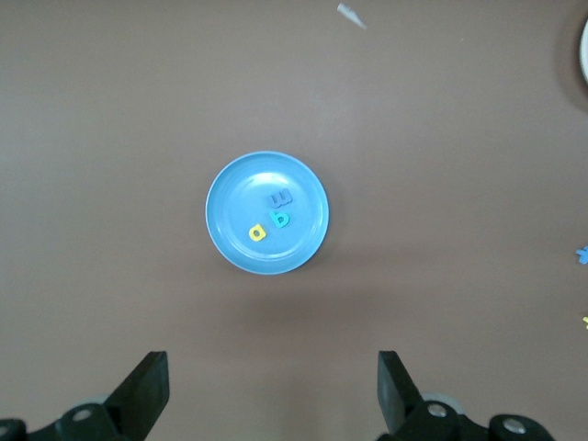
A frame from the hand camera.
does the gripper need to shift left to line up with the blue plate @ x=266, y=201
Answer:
Yes.
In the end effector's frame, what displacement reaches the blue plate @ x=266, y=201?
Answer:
Left 3.9 cm, up 6.2 cm, forward 42.6 cm.
